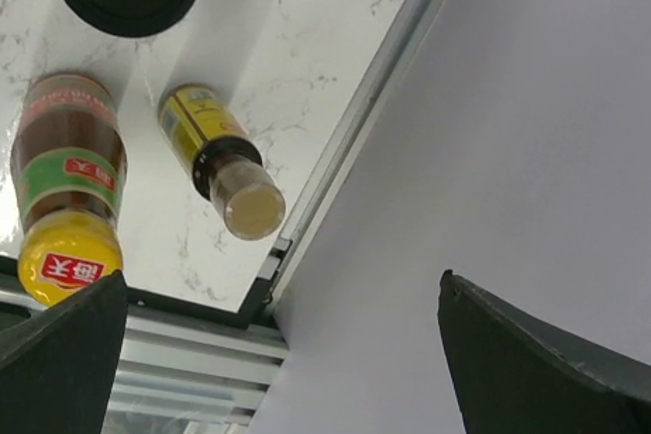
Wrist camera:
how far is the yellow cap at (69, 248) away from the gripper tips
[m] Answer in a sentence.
The distance from the fingertips to the yellow cap at (69, 248) is 0.075 m.
